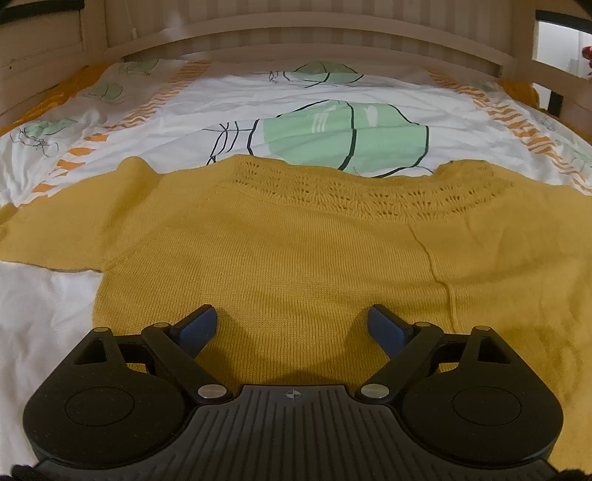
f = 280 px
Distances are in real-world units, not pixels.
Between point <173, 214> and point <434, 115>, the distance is 15.8 inches.
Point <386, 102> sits 15.9 inches from the camera.
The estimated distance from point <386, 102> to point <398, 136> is 6.4 inches.
